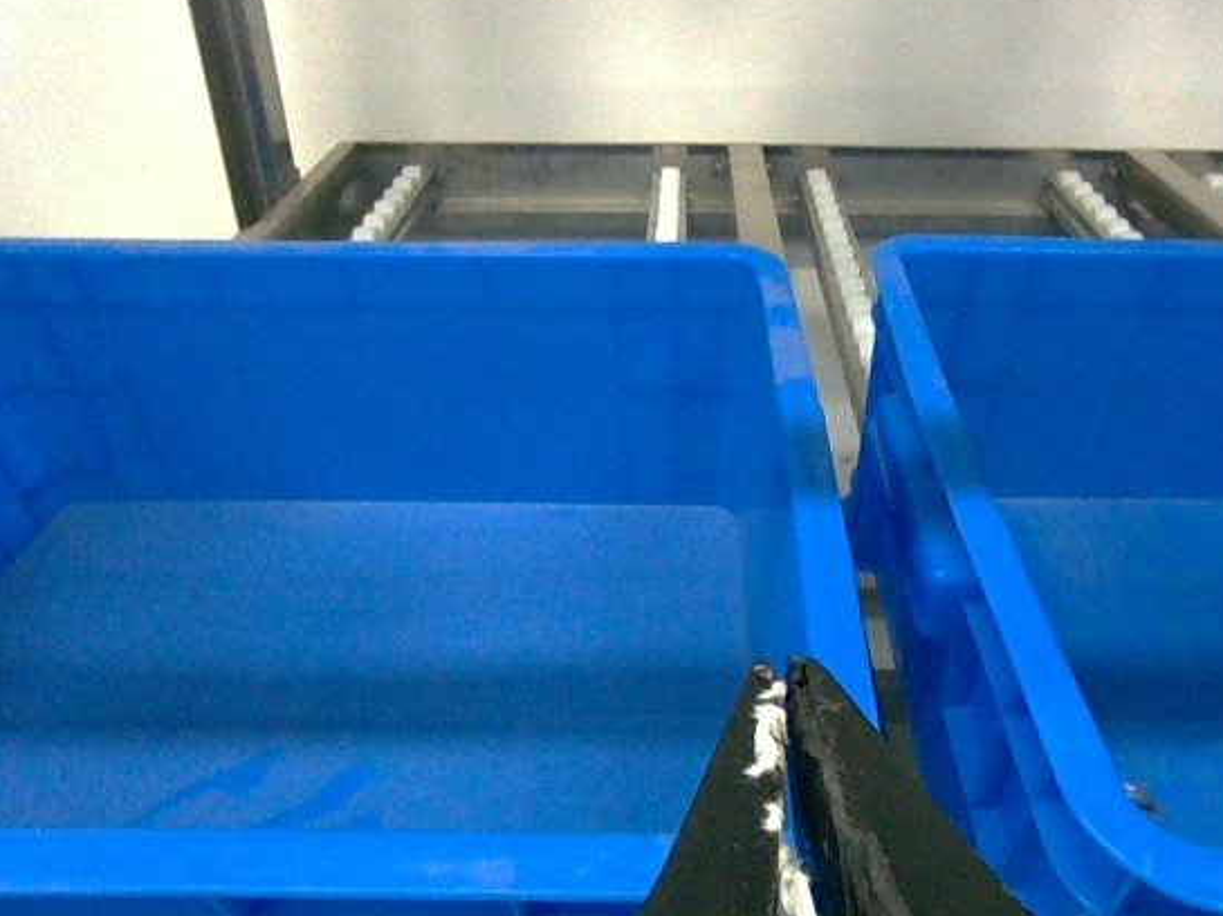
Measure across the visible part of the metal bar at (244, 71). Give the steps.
Physical size ≈ 6.3 cm
Edge pixels: (207, 80), (275, 64)
Size in the image = sqrt((275 - 207)^2 + (80 - 64)^2) = 70 px
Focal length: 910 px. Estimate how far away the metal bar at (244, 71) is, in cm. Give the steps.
Depth = focal length * physical size / size in the image = 910 * 6.3 / 70 = 81.9 cm
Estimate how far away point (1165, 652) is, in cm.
44.7
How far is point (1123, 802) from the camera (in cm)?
19.9
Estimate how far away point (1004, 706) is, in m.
0.238
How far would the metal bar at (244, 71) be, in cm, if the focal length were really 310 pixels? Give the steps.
Depth = focal length * physical size / size in the image = 310 * 6.3 / 70 = 27.9 cm
